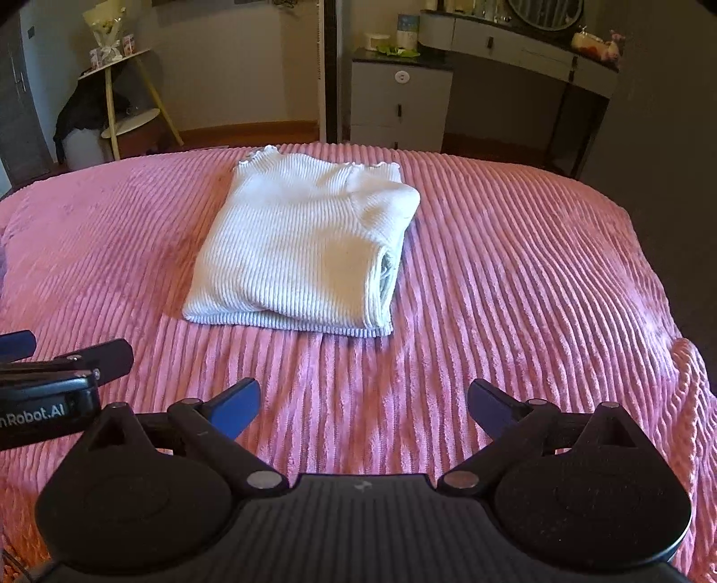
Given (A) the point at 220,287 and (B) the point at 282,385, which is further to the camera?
(A) the point at 220,287

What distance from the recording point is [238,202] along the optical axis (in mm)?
348

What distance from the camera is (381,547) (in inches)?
1.64

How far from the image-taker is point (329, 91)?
4.197ft

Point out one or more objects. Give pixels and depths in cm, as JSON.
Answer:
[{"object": "pink ribbed bedspread", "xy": [515, 268], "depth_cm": 30.7}]

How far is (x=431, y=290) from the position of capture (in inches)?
11.35

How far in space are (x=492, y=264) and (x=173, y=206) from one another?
390mm

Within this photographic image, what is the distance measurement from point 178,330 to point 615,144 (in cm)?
160.9

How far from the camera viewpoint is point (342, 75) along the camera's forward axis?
1.238 meters

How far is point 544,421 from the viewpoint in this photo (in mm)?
74

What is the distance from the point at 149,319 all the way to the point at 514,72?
1.833 metres

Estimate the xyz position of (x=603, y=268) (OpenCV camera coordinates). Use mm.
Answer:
(272, -40, 306)

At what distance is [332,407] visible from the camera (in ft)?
0.722

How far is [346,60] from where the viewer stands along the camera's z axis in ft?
4.062

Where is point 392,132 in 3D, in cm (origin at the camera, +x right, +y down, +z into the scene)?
(11.8, -71.4, 125.8)

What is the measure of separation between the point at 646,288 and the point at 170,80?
2226mm

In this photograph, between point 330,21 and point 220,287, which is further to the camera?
point 330,21

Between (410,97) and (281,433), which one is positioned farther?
(410,97)
